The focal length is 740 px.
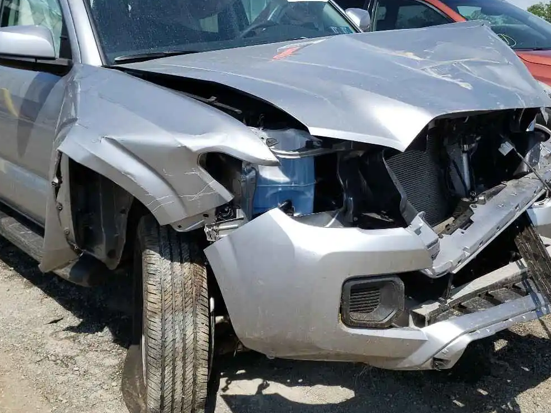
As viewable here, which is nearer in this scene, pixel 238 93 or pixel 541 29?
pixel 238 93

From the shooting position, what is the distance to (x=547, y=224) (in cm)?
319

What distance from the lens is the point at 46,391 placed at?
322 centimetres

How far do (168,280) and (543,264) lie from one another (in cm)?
138

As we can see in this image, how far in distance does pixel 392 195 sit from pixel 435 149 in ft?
1.88

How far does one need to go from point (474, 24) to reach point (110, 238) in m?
2.01

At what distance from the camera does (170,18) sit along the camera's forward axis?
11.6 feet

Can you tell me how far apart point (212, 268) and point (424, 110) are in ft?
2.92

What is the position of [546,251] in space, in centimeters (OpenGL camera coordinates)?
(100, -16, -277)

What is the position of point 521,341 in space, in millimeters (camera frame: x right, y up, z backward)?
(1215, -669, -3725)

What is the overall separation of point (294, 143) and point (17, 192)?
1.98 metres

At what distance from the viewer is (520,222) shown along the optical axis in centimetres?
293

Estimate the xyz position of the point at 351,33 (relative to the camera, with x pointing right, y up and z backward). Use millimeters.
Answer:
(415, 956, -4037)

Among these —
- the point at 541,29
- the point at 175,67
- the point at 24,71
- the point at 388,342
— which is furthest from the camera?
the point at 541,29

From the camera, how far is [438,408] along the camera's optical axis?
314 cm

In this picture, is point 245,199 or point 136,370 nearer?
point 245,199

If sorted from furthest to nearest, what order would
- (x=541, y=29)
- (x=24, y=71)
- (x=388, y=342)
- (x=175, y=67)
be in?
(x=541, y=29) → (x=24, y=71) → (x=175, y=67) → (x=388, y=342)

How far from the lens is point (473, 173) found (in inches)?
128

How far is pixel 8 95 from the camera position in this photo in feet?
12.3

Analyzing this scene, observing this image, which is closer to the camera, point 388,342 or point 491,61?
point 388,342

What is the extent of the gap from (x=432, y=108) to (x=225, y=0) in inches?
67.4

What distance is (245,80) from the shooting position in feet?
8.65

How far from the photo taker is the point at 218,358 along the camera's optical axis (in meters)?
3.45
